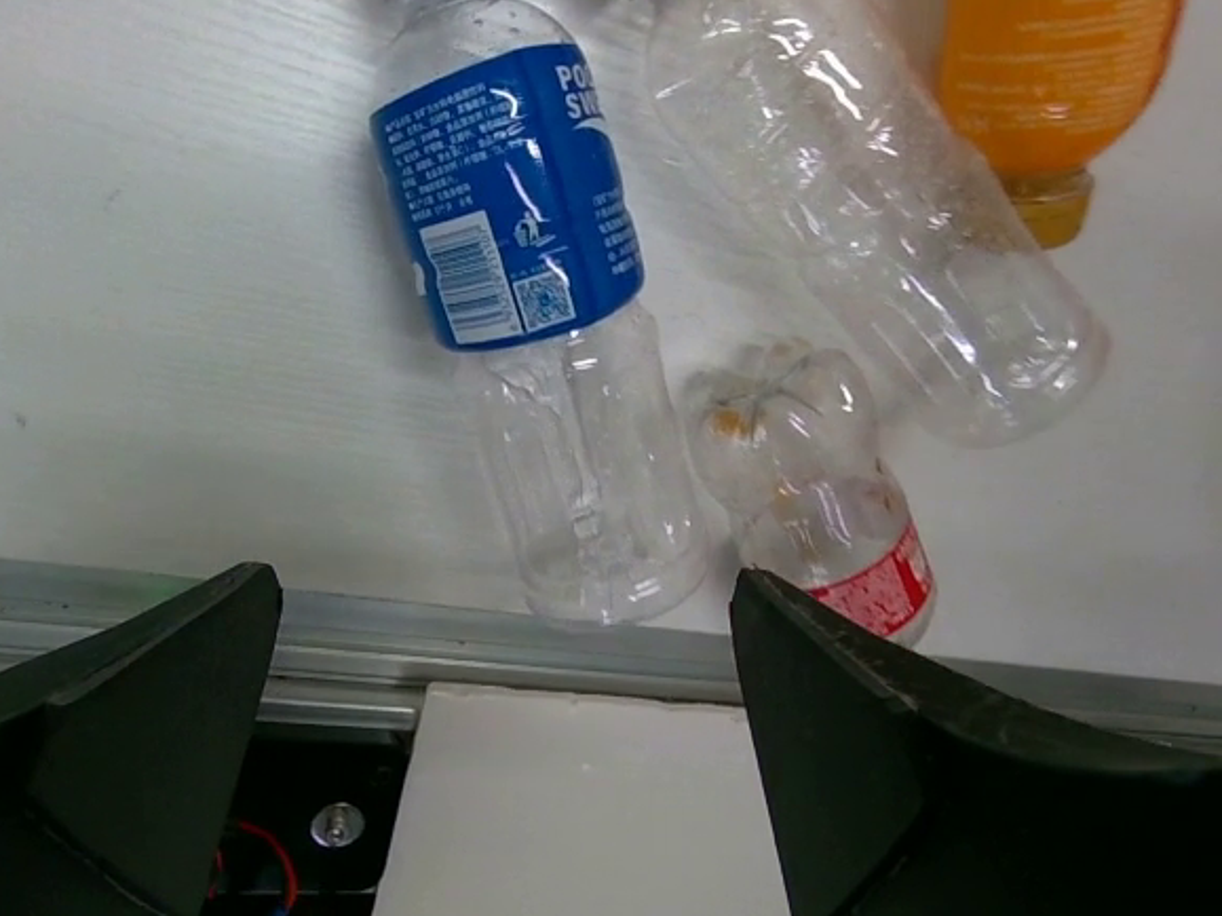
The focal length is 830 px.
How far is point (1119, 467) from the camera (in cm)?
36.4
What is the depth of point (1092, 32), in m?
0.24
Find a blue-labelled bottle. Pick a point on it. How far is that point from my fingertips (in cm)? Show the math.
Where the fingertips would meet: pixel (500, 584), depth ~ 14.9 cm
Blue-labelled bottle: pixel (488, 125), depth ~ 19.8 cm
Ahead = object depth - fingertip depth = 19.8 - 14.9 = 4.9 cm
Right of the fingertips ~ -0.5 cm
Down from the fingertips ~ -10.5 cm
Total distance = sqrt(ahead**2 + right**2 + down**2) = sqrt(4.9**2 + (-0.5)**2 + (-10.5)**2) = 11.6 cm
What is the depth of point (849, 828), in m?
0.10
